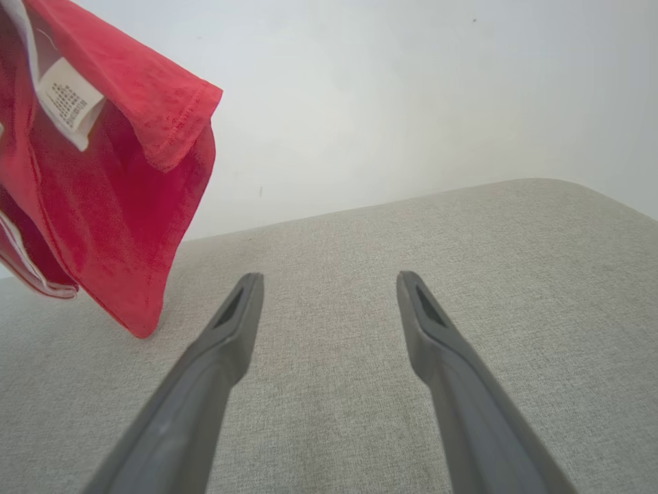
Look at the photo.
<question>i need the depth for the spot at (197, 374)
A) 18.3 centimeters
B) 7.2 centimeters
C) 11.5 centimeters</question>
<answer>B</answer>
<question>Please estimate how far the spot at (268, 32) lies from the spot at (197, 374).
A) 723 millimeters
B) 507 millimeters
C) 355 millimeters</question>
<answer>B</answer>
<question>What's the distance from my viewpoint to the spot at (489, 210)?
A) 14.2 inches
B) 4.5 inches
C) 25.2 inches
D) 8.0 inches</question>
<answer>A</answer>
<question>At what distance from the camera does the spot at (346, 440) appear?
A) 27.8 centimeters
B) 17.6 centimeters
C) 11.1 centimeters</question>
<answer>B</answer>
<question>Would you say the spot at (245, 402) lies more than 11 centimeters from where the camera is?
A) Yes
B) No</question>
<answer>A</answer>
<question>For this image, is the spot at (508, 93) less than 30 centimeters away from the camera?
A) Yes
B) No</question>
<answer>B</answer>
